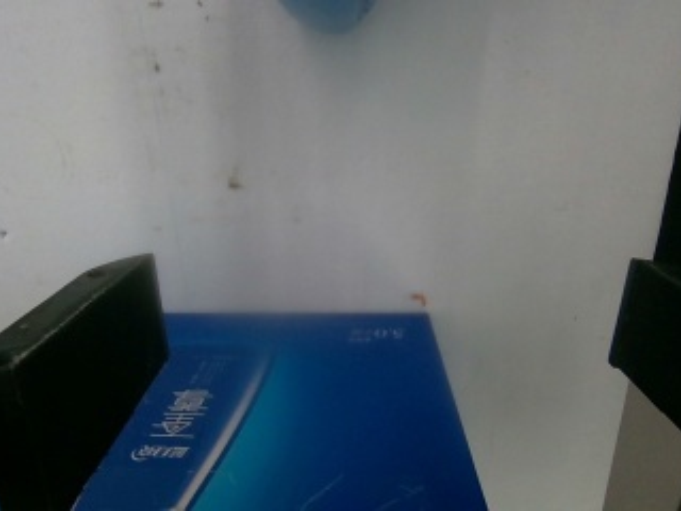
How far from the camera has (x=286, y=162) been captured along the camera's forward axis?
271 mm

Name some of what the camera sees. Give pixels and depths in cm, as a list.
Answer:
- box [294, 424]: 19.9 cm

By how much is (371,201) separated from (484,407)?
0.553ft

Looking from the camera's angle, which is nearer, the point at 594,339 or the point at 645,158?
the point at 645,158

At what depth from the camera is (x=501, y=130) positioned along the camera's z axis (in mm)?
262

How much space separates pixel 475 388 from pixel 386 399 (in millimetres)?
129

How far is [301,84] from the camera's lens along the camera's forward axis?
0.841 ft

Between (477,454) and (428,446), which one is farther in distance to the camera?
(477,454)

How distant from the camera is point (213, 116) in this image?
0.263 meters

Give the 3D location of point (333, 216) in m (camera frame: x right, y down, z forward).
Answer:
(-0.005, -0.024, 0.281)

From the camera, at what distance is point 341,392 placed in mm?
220

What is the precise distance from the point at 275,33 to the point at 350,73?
45 mm

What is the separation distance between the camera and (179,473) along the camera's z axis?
0.175 meters

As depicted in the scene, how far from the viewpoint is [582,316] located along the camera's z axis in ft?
0.981

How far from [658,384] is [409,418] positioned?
132 mm

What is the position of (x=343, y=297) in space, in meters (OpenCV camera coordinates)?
(0.002, 0.027, 0.299)

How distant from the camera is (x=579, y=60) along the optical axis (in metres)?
0.249

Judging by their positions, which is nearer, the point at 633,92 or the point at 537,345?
the point at 633,92
